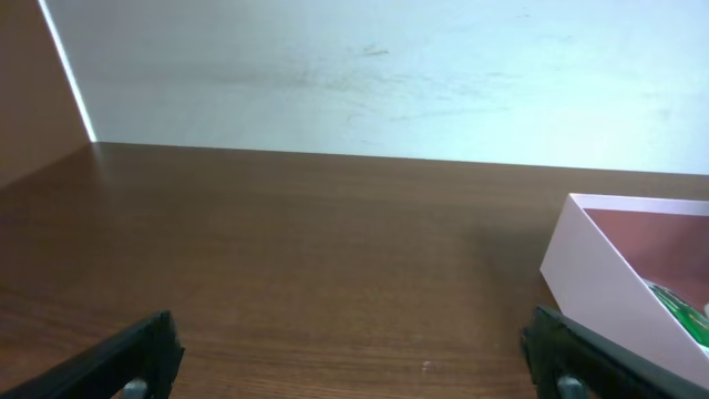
Is the spot at pixel x=410, y=114 at less than 30 cm from the camera?
a: No
b: Yes
a
Is it more than 20 cm from the camera to the spot at pixel x=613, y=68?
a: No
b: Yes
b
How far off is the spot at pixel x=424, y=349 from whoever took this picture?
a: 29.5 cm
b: 15.6 cm
a
Taking depth into account, what's the distance between the spot at pixel x=410, y=114 and the spot at pixel x=613, y=68?
a: 56.0 cm
b: 30.3 cm
b
